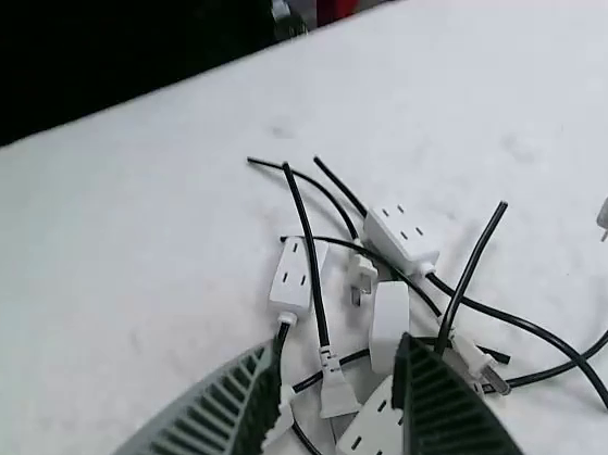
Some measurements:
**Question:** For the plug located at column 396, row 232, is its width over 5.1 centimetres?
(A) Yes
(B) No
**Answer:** (B)

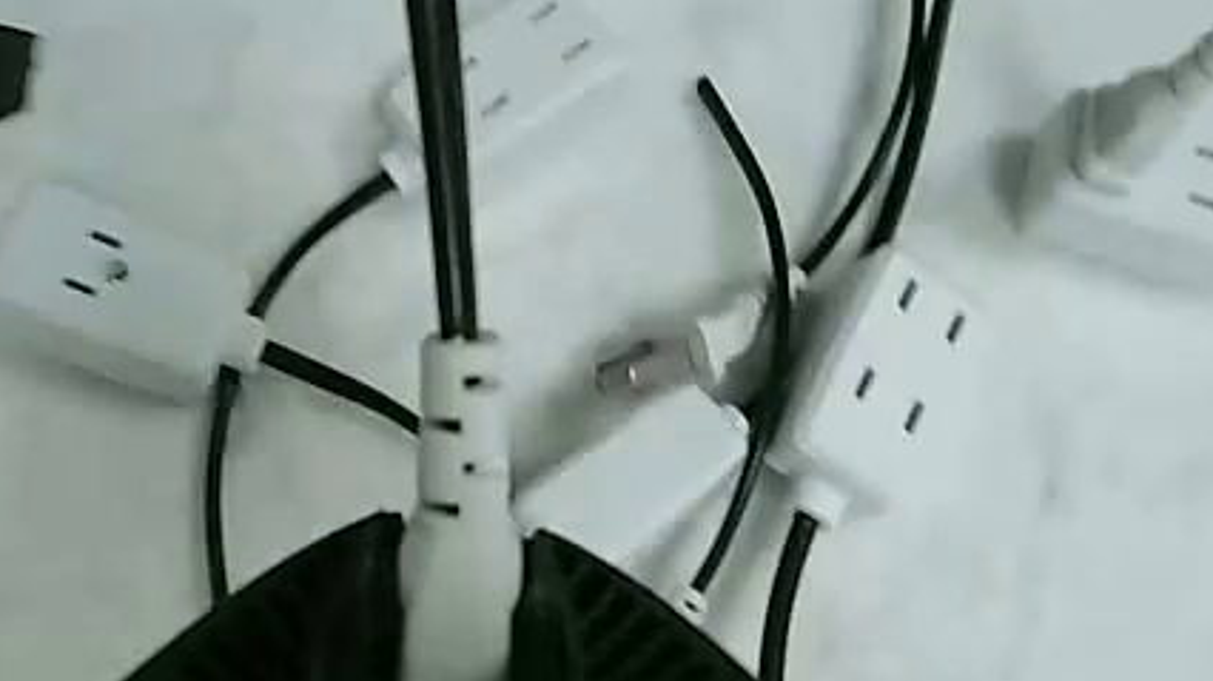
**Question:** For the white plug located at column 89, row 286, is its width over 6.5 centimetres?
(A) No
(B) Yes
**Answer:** (A)

